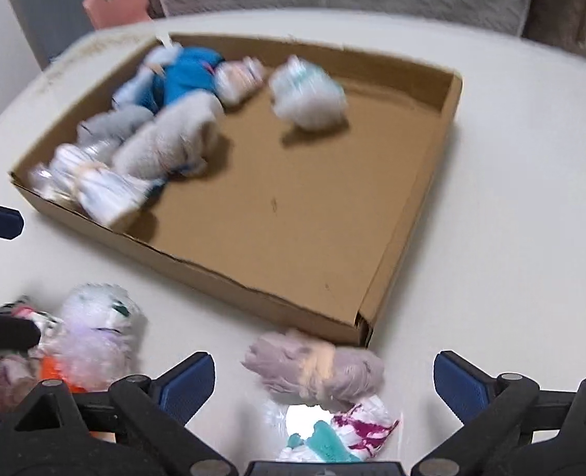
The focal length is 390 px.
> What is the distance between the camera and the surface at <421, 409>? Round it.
18 centimetres
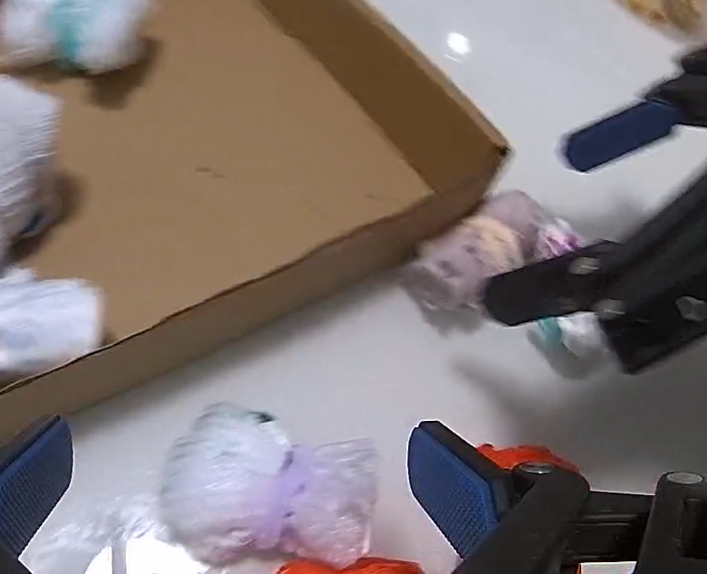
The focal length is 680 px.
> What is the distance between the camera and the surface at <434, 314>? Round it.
28 centimetres
